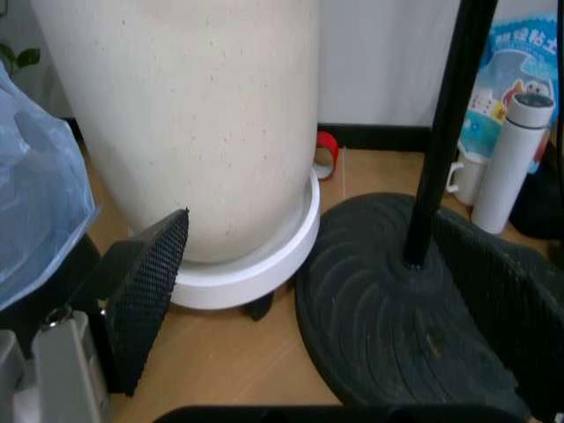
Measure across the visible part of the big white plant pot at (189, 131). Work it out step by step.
Actual size ~ 32.9 cm
Endpoints: (83, 131), (315, 131)
Apparent size = 315 - 83 = 232 px
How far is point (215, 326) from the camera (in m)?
0.535
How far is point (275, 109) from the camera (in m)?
0.359
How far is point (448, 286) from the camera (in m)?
0.479
